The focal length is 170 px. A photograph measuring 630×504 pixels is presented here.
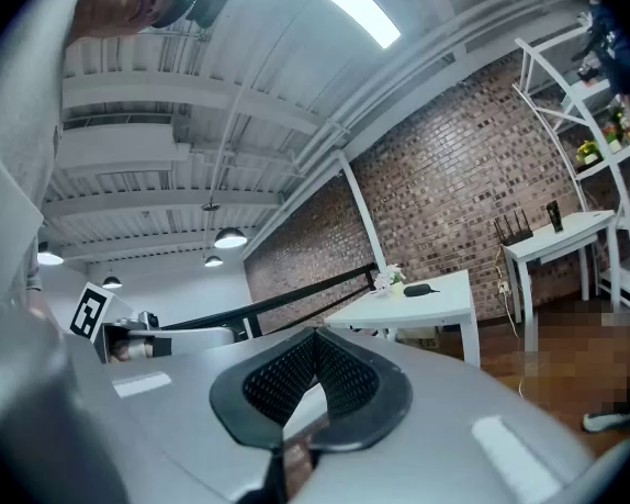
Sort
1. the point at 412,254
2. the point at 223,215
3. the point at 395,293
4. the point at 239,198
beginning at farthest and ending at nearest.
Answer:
1. the point at 223,215
2. the point at 239,198
3. the point at 412,254
4. the point at 395,293

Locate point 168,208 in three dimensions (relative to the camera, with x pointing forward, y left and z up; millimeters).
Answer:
(2127, 2394, 702)

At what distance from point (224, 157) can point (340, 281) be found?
230.4 cm

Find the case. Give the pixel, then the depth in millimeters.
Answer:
(419, 289), 799 millimeters

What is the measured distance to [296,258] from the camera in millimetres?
3361

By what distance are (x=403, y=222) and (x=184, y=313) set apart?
20.190 ft

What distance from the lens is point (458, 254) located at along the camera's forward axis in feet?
4.26

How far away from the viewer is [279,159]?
87.15 inches

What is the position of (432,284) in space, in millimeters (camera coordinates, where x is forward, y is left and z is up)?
(894, -731, -208)

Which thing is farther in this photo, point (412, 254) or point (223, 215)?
point (223, 215)

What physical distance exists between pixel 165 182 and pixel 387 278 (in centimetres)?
321.0

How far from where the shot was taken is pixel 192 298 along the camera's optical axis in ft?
14.98

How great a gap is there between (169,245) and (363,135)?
4.78 m

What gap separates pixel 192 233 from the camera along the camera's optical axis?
12.414ft

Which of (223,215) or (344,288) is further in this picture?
(223,215)

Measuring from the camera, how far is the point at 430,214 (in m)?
1.45

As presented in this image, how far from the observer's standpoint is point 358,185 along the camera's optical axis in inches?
81.24

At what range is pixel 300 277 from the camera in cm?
334.3
